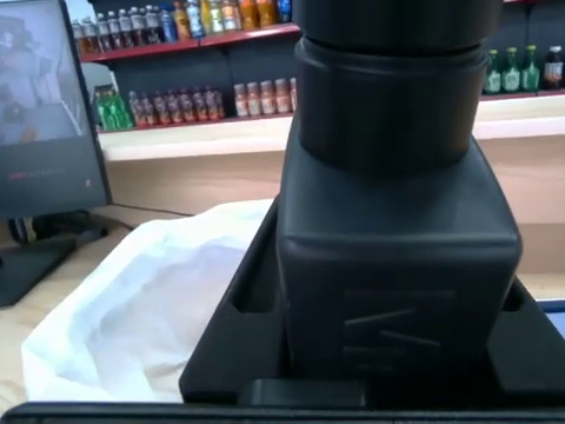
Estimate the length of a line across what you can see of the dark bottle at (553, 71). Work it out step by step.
True span ≈ 16.9 cm
Opposite edges: (552, 88), (556, 46)
Span in pixels = √((556 - 552)² + (88 - 46)²) = 42 px
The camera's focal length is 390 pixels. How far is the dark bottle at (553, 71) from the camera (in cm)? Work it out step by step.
Depth = focal length × true span / span in pixels = 390 × 16.9 / 42 = 156.9 cm
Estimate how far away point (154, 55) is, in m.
2.047
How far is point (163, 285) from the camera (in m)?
0.380
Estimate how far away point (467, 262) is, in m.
0.055
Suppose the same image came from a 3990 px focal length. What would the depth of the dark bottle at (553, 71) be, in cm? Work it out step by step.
Depth = focal length × true span / span in pixels = 3990 × 16.9 / 42 = 1605.5 cm
